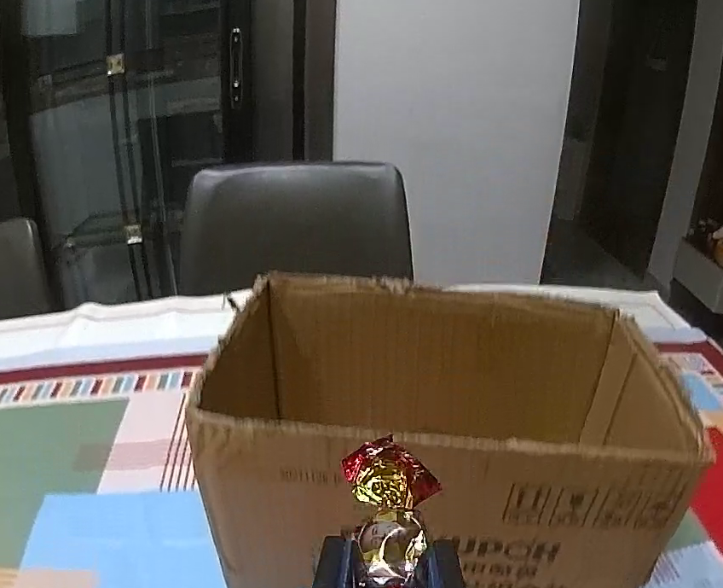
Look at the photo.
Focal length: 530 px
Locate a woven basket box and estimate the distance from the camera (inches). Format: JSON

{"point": null, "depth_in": null}

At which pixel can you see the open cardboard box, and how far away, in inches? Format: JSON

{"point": [445, 457], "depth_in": 8}

